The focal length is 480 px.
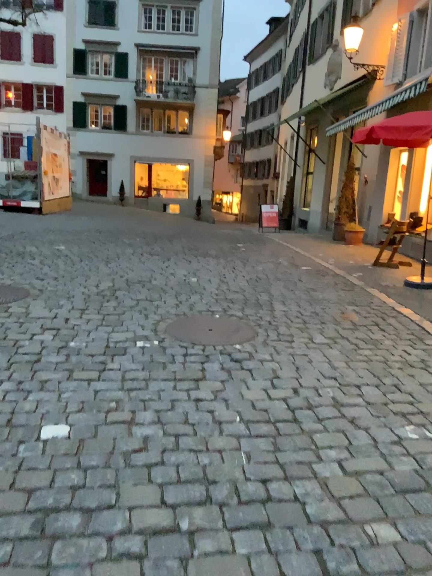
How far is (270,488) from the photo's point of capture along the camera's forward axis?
2.09 m

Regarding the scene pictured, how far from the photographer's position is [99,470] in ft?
6.97

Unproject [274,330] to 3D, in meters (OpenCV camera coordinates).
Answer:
(0.51, 0.42, 4.14)

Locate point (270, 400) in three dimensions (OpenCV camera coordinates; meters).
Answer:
(0.33, 0.72, 2.90)

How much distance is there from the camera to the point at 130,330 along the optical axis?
12.8 feet

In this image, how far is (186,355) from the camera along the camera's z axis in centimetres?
349

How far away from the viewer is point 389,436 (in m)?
2.53

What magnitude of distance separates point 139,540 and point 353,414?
1.49 m

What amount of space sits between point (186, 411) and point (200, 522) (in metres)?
0.87

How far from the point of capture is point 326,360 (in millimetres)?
3562

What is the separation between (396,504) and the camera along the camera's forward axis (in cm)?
202

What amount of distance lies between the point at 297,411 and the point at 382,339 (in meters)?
1.66

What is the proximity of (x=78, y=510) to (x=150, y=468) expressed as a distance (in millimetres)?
393

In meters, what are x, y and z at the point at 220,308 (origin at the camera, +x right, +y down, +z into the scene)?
(0.05, 0.26, 4.66)

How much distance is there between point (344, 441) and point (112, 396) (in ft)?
4.34

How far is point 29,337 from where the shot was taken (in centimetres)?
356

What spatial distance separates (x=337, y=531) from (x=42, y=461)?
130 centimetres

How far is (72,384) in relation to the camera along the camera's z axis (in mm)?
2908
